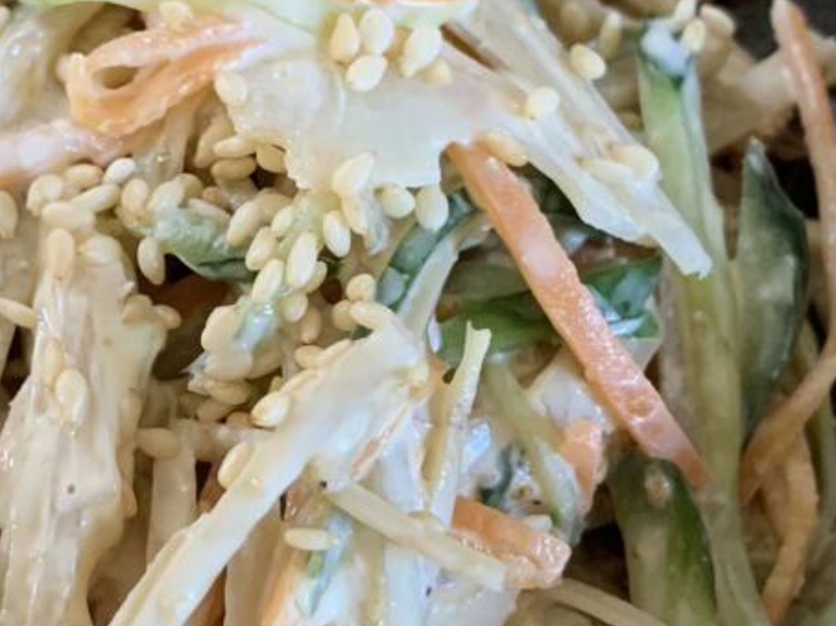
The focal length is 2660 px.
Tell me how far into the scene the carrot strip at (833, 252) sits, measured from the camera.
7.8 in
the depth at the cucumber strip at (718, 414)?
7.5 in
How distant is the carrot strip at (833, 252) from the cucumber strip at (718, 414)?
0.7 in
